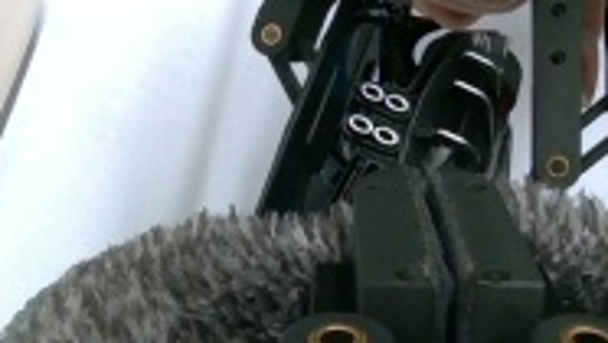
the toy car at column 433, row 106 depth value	153 millimetres
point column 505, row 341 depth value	77 millimetres
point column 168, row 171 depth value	286 millimetres
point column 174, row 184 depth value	282 millimetres
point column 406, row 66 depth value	164 millimetres
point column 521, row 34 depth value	305 millimetres
